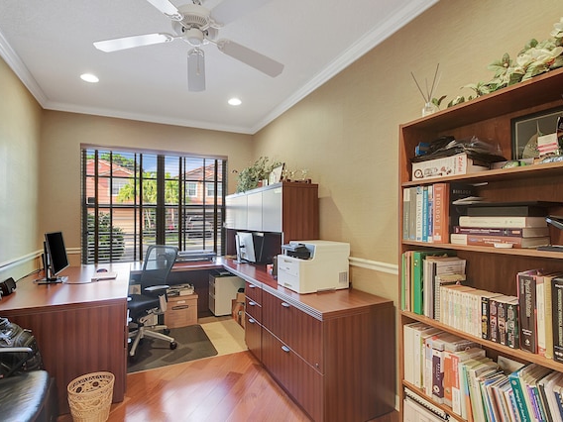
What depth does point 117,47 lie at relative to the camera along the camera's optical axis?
1.86 metres

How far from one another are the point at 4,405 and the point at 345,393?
1872 mm

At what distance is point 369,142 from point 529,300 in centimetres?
161

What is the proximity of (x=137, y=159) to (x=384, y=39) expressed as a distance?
357 centimetres

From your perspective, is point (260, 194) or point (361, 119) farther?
point (260, 194)

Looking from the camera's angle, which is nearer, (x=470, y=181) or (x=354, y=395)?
(x=470, y=181)

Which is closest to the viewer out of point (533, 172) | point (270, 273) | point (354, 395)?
point (533, 172)

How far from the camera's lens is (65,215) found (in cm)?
392

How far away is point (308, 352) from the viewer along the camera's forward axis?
2082mm

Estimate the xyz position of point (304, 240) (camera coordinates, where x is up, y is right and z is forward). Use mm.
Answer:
(-293, 230, 3085)

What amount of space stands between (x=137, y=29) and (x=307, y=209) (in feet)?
6.85

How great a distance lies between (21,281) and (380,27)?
12.6 ft

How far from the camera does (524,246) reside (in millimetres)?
1301

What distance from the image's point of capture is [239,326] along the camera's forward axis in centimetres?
395

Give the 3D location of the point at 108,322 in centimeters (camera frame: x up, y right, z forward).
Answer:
(-83, -129, 226)

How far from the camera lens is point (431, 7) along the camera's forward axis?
2015 millimetres

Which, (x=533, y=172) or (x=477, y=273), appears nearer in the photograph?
(x=533, y=172)

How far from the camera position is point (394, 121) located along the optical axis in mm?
2289

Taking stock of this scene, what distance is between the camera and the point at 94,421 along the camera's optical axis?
1995mm

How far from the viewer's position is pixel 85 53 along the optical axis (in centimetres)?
266

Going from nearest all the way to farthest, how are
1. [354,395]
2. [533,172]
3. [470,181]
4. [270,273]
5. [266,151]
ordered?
[533,172] < [470,181] < [354,395] < [270,273] < [266,151]

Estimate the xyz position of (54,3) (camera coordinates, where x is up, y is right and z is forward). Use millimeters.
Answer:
(1385, -1518, 2013)

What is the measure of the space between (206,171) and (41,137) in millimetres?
2135
